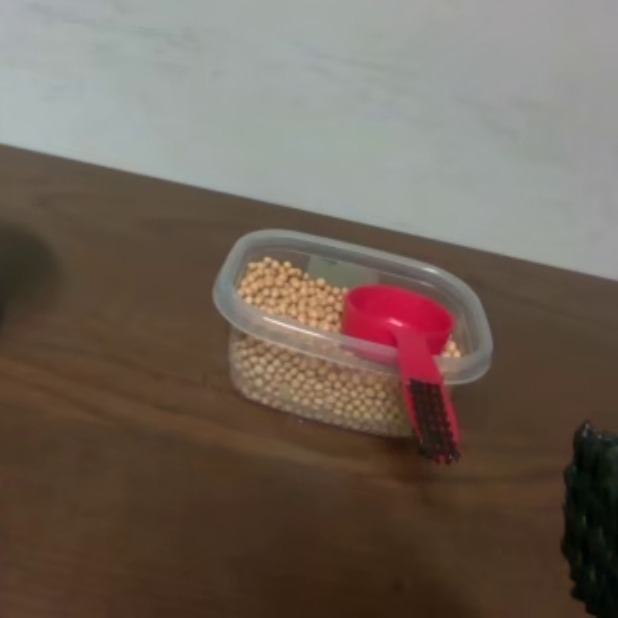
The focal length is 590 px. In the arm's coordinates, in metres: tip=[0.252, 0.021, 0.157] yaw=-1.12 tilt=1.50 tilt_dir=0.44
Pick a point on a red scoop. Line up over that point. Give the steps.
Red scoop: at (392, 318)
Where the gripper would land: below the picture
Error right in the picture ≈ 0.094 m
Error up in the picture ≈ 0.239 m
Picture right, in the arm's axes = (cos(yaw), sin(yaw)) = (cos(-1.12), sin(-1.12)) = (0.436, -0.900)
Picture up, in the arm's axes = (-sin(yaw), cos(yaw)) = (0.900, 0.436)
Move = error right × picture right + error up × picture up = 0.094 × (0.436, -0.900) + 0.239 × (0.900, 0.436) = (0.256, 0.020) m
Target = tip + move = (0.252, 0.021) + (0.256, 0.020) = (0.508, 0.041) m
Length of the move = √(0.256² + 0.020²) = 0.257 m
Lined up before moving (within 0.02 m)? 0.257 ≥ 0.02, so no
